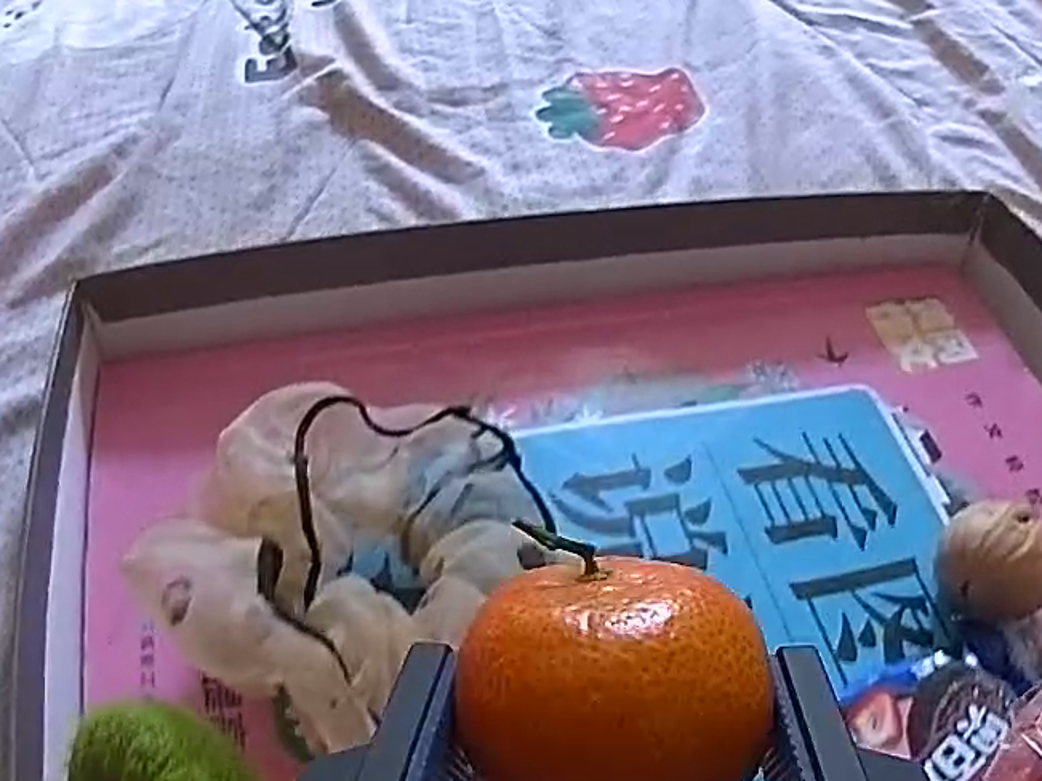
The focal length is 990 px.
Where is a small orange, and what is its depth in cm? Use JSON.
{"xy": [617, 680], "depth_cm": 10.2}
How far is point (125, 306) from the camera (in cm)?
25.8
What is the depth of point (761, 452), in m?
0.271
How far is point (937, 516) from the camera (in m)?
0.263
